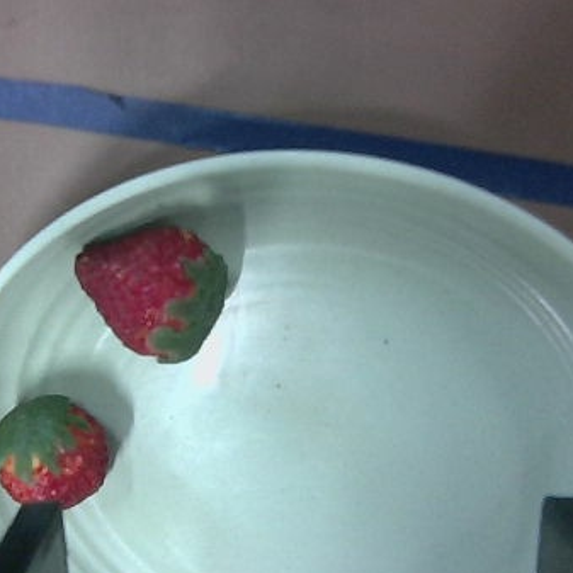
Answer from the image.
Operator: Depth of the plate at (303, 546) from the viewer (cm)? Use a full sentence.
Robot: The plate at (303, 546) lies at roughly 23.7 cm from the camera.
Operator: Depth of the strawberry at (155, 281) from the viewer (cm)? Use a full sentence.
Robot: The strawberry at (155, 281) lies at roughly 17.7 cm from the camera.
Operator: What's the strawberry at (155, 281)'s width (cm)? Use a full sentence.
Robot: The width of the strawberry at (155, 281) is 3.2 cm.
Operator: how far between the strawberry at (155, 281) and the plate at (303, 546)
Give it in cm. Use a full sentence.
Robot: A straight line from the strawberry at (155, 281) to the plate at (303, 546) would be 10.4 cm long.
